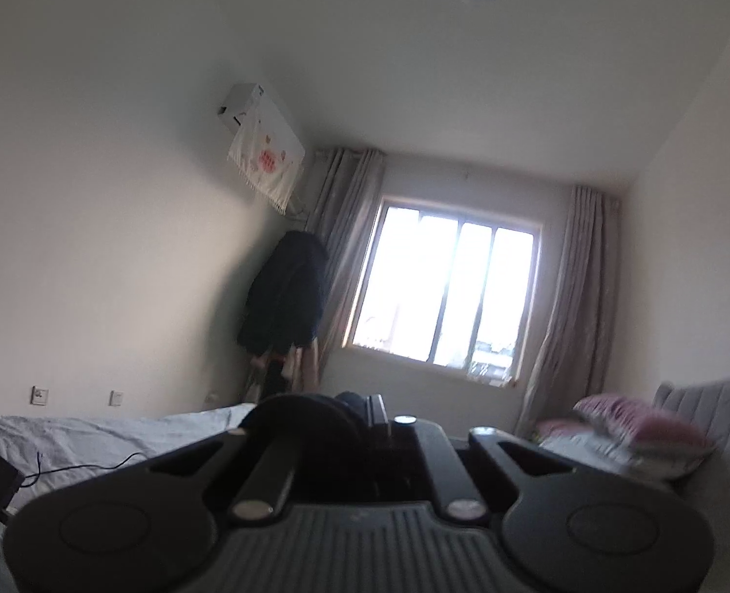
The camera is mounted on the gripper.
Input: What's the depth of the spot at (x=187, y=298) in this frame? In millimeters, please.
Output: 1979 millimeters
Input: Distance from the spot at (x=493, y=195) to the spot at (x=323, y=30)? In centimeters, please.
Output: 177.5 centimeters
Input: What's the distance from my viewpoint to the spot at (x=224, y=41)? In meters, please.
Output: 1.686 meters
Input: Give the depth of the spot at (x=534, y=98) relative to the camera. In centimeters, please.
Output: 181.3 centimeters
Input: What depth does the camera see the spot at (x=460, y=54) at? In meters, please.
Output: 1.675 meters
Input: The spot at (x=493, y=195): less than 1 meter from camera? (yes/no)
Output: no
